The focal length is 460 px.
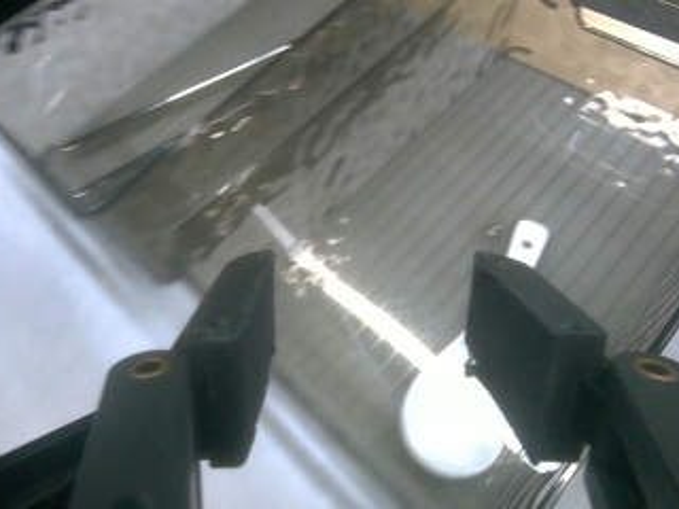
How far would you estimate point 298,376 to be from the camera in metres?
0.223

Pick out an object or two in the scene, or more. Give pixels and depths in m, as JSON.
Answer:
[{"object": "white spoon", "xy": [450, 418], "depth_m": 0.186}]

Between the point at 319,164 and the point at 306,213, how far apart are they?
0.032m

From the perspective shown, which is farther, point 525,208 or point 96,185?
point 96,185

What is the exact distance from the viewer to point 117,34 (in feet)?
1.002

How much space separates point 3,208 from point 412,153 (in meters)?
0.264

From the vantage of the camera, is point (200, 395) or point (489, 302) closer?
point (200, 395)

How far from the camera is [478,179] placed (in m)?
0.263

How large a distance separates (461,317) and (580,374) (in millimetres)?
158

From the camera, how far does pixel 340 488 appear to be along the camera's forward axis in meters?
0.200

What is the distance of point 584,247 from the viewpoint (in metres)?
0.237

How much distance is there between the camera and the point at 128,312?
0.249 metres

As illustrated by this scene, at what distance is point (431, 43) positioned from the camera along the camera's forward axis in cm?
24.5

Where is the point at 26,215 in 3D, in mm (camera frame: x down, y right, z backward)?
(-25, -199, -288)

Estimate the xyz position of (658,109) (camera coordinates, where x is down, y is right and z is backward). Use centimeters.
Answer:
(-8.3, 18.1, -26.4)

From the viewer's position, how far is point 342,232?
0.256 metres

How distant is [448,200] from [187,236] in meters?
0.143
